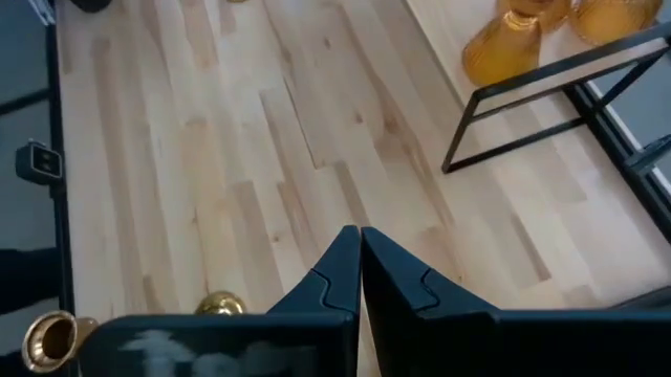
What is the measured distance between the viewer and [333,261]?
80 millimetres

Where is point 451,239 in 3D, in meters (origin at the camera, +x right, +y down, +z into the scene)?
(0.145, 0.066, 0.423)

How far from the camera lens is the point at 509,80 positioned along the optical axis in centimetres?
28.5

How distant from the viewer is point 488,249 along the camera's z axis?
0.41 m

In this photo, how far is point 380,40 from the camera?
529 mm

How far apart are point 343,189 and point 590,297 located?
316 mm

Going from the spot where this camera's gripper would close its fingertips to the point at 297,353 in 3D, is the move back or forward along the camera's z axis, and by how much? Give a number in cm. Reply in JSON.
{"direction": "back", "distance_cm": 7.5}

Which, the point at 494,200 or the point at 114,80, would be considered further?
the point at 114,80

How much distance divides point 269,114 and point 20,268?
1.345 feet

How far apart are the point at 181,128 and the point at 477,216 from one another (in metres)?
0.44

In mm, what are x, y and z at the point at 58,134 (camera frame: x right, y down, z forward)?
(-444, -83, 541)

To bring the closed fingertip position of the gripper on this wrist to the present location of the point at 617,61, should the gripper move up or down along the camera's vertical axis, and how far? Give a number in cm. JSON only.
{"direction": "up", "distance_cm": 13.6}

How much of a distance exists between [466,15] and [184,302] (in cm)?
47.1

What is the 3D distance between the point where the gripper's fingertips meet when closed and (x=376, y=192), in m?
0.35

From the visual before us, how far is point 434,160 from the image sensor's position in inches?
18.03

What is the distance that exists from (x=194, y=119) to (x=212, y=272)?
0.23m

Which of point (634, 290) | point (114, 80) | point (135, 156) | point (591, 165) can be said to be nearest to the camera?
point (634, 290)

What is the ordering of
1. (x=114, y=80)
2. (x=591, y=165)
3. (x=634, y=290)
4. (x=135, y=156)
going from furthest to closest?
(x=114, y=80), (x=135, y=156), (x=591, y=165), (x=634, y=290)

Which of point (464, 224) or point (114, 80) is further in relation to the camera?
point (114, 80)

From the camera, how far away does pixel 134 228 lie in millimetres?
475

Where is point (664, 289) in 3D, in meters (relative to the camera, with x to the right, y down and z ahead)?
(0.364, 0.114, 0.373)

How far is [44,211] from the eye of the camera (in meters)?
0.49

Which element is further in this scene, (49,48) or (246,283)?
(49,48)

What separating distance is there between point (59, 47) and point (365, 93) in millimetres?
558

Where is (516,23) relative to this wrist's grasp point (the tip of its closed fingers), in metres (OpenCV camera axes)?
(0.139, -0.152, 0.168)

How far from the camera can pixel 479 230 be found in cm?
42.3

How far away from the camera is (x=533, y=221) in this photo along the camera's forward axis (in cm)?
41.9
